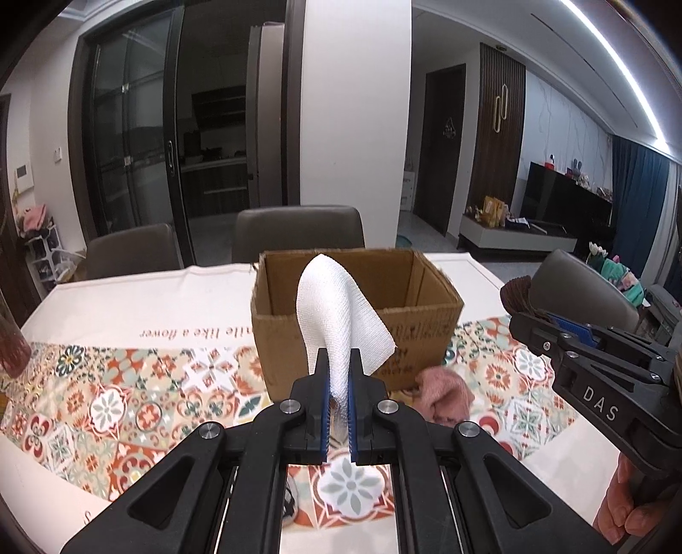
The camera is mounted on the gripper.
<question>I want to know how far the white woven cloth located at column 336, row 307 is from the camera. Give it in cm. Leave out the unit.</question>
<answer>13.2</answer>
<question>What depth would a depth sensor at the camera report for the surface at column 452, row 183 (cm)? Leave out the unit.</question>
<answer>259.4</answer>
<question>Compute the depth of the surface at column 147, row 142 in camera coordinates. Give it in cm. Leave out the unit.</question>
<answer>109.7</answer>
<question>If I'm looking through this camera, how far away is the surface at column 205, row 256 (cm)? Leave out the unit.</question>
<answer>220.3</answer>
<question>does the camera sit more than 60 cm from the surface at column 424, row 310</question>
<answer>no</answer>
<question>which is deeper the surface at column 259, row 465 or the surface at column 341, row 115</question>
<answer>surface at column 341, row 115</answer>
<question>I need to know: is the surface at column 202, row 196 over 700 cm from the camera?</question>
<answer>no</answer>
